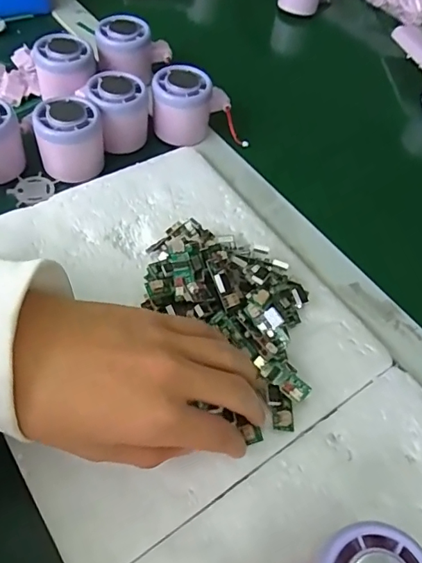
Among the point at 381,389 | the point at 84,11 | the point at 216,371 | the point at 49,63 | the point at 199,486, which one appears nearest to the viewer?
the point at 216,371

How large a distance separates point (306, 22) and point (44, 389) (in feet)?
2.156

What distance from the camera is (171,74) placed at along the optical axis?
45.0 centimetres

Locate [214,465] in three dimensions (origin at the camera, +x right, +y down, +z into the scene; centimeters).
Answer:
(0.2, 11.2, 29.4)

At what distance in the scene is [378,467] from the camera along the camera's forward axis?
1.002 ft

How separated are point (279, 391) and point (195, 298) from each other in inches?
3.22

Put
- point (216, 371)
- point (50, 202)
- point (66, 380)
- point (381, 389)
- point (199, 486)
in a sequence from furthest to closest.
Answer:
1. point (50, 202)
2. point (381, 389)
3. point (199, 486)
4. point (216, 371)
5. point (66, 380)

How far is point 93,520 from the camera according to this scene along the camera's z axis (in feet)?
0.899

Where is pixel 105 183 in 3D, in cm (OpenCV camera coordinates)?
(-9.3, -8.6, 42.5)

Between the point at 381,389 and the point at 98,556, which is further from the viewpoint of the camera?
the point at 381,389

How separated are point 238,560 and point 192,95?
36.7 centimetres

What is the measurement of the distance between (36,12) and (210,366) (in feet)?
1.746

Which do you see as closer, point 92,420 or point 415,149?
point 92,420

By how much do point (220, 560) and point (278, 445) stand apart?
75mm

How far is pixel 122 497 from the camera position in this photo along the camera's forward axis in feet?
0.920

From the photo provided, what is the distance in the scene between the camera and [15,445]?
28.0 centimetres

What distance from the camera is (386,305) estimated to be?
389mm

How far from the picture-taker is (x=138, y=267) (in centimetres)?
37.5

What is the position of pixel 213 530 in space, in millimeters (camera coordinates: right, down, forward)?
(1, 143, 278)

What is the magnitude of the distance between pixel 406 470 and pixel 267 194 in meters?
0.260

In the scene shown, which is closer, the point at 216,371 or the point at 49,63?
the point at 216,371

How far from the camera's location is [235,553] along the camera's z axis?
10.60 inches

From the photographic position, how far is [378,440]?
0.314 meters
